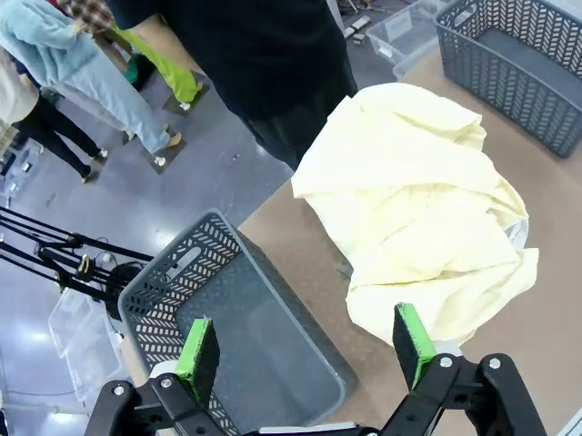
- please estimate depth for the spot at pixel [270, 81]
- 68 centimetres
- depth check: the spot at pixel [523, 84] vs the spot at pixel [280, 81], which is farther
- the spot at pixel [280, 81]
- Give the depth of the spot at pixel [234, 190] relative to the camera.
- 175 centimetres
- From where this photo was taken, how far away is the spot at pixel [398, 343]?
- 13 centimetres
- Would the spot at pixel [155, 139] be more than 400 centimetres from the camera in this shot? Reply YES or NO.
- NO
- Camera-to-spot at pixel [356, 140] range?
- 35 centimetres
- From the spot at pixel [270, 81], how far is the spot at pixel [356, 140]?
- 41 centimetres
